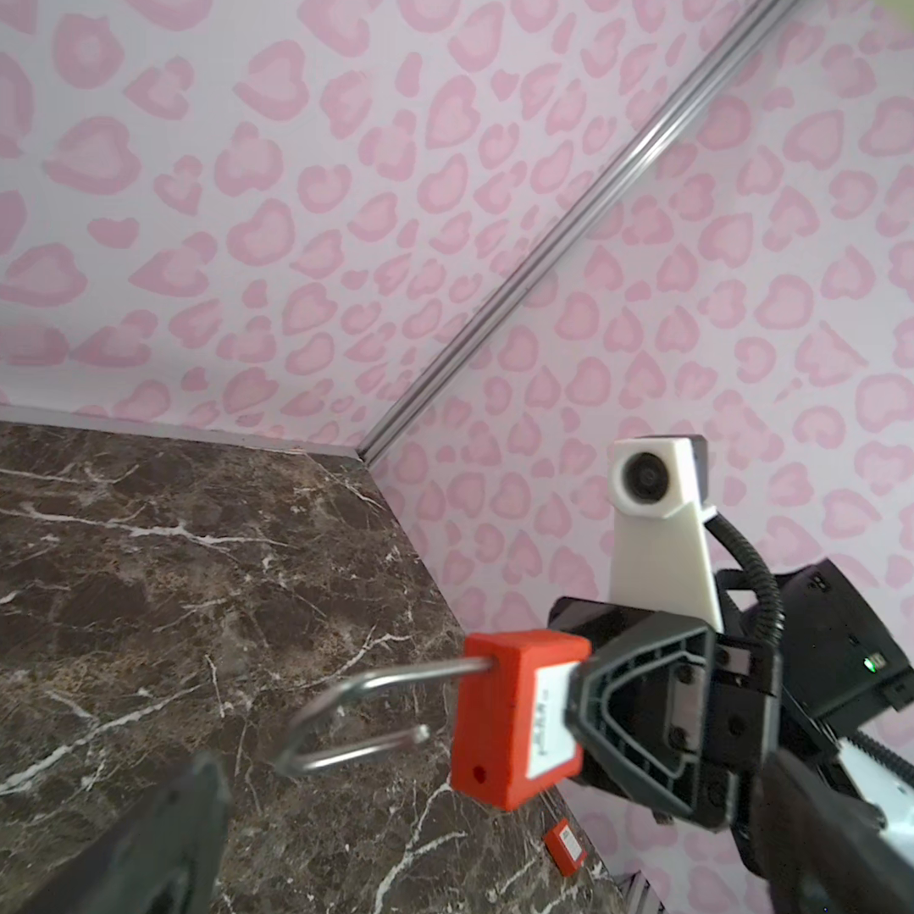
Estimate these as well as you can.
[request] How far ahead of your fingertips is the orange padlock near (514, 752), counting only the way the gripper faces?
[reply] 3.8 centimeters.
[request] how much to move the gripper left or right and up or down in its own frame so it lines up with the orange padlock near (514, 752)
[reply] Right: 0.9 centimeters; down: 4.1 centimeters.
